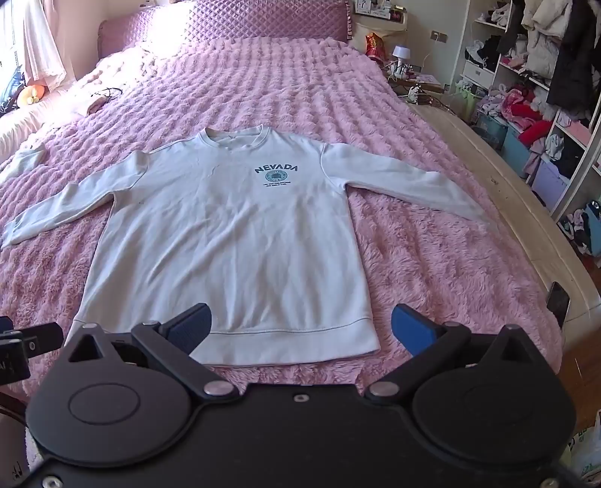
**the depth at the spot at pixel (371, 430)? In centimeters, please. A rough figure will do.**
4 cm

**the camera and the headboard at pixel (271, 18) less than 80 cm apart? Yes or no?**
No

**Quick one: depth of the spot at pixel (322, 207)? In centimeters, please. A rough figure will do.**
52 cm

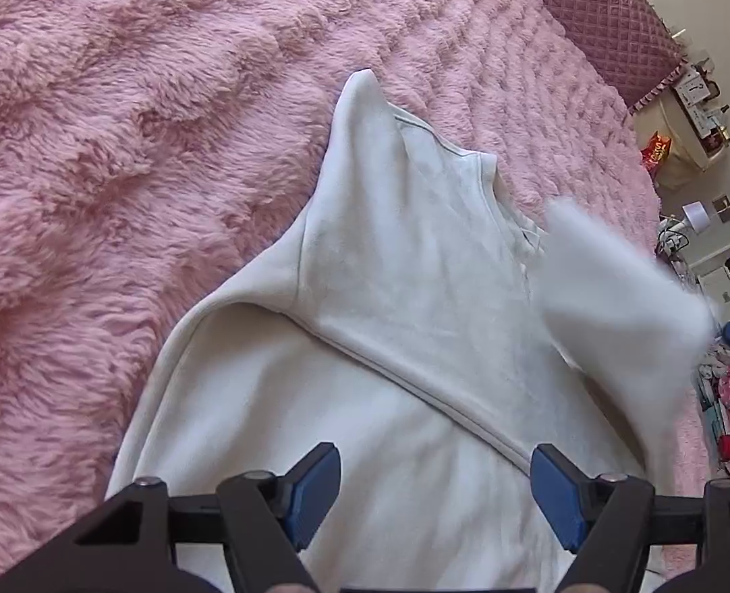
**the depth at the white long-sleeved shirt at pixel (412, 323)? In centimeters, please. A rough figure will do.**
27 cm

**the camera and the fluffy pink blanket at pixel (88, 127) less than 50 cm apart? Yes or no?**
Yes

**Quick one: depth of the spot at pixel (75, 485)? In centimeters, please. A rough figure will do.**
13 cm

